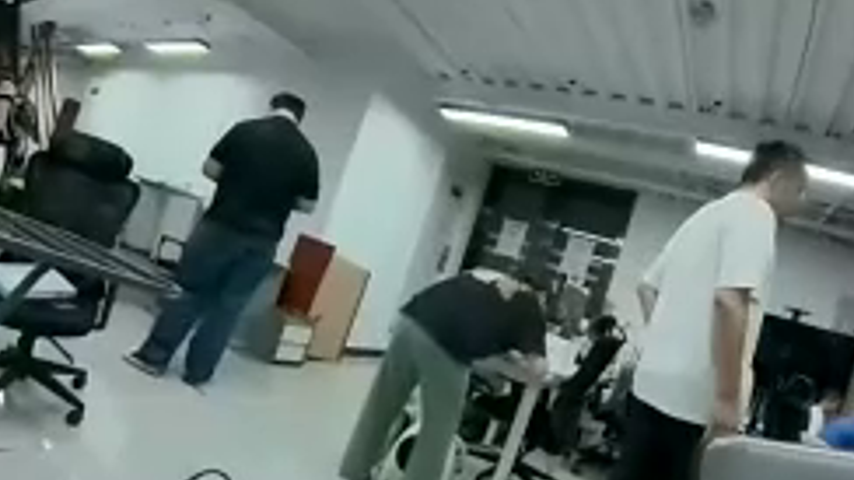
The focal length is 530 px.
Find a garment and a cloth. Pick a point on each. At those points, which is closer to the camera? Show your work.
Garment: at (414, 366), depth ≈ 198.3 cm
Cloth: at (267, 162), depth ≈ 273.0 cm
Comparison: 198.3 < 273.0
Closer to the camera: garment
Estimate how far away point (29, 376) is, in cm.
185.7
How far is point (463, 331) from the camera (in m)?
1.906
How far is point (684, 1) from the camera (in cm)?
255.8
